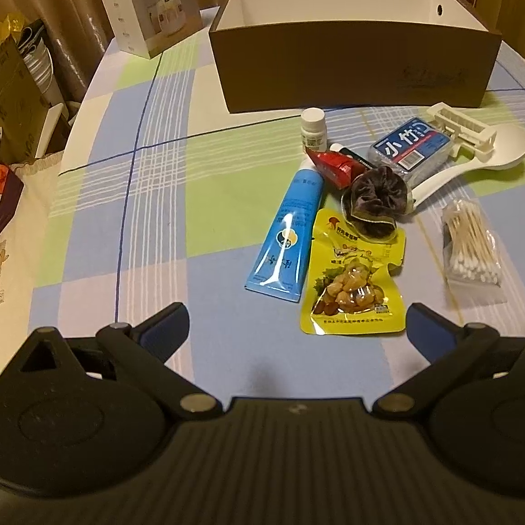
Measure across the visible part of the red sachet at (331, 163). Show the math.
Actual span ≈ 2.6 cm
Edge pixels: (322, 176), (340, 153)
Apparent span = √((340 - 322)² + (176 - 153)²) = 29 px
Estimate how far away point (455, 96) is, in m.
0.38
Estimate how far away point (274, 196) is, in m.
0.33
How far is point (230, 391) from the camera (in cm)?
23.1
